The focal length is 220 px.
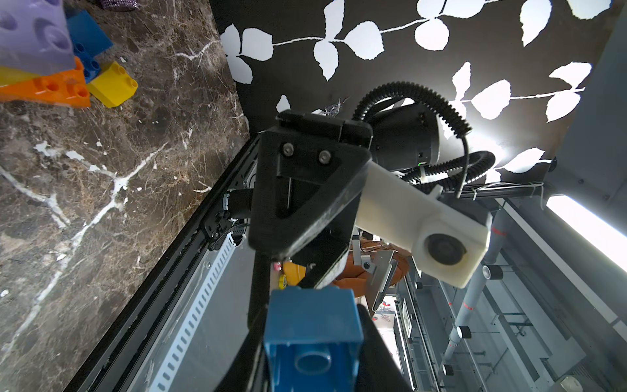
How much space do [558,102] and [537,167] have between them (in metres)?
0.19

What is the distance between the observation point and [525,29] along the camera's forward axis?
0.53 meters

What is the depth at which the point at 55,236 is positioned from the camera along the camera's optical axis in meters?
0.21

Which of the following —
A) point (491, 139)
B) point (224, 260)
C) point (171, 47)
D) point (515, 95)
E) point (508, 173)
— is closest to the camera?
point (171, 47)

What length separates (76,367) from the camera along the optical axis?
214mm

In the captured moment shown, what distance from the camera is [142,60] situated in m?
0.32

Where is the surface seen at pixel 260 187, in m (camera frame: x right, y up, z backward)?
(-0.022, 0.001, -0.102)

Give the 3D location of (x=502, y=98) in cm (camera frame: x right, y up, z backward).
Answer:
(54.5, 24.1, -61.4)

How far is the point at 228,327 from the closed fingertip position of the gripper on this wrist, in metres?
0.47

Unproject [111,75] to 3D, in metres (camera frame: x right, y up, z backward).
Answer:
(-0.218, 0.120, -0.244)

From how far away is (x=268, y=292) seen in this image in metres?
0.12

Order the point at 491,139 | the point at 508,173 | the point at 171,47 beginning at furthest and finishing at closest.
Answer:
the point at 508,173, the point at 491,139, the point at 171,47

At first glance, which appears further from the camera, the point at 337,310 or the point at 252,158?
the point at 252,158

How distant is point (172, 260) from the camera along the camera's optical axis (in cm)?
33.8

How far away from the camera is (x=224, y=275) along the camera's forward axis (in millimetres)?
470

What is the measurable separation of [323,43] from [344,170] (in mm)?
602

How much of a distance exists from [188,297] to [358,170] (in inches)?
14.64

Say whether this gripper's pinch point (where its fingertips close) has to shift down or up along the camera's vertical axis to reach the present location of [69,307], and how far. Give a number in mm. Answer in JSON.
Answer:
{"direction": "down", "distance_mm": 56}

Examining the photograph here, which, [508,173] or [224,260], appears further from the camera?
[508,173]

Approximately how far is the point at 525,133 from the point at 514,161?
0.289 ft

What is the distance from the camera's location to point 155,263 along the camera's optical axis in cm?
30.8

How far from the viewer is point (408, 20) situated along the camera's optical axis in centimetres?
54.9

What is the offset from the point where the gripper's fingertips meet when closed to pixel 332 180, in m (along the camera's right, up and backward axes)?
(0.012, 0.055, -0.013)

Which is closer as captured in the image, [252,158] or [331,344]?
[331,344]

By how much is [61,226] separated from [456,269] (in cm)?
33.6

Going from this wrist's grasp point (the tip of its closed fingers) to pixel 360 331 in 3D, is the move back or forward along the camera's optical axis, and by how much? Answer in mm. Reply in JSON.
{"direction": "back", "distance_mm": 22}

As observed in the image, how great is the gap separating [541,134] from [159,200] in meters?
0.99
